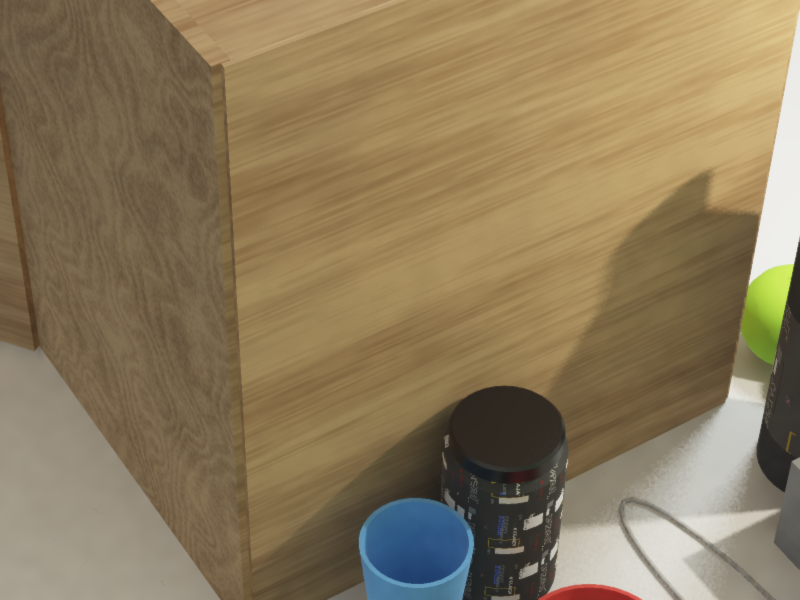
> Let me check the distance from the point at (466,379) to the jar near (507,489).
0.08 metres
> The point at (562,202) is it farther from camera than the point at (768,222)? Return a boolean.
false
> The point at (768,222) from the point at (485,322), distance?
0.45 metres
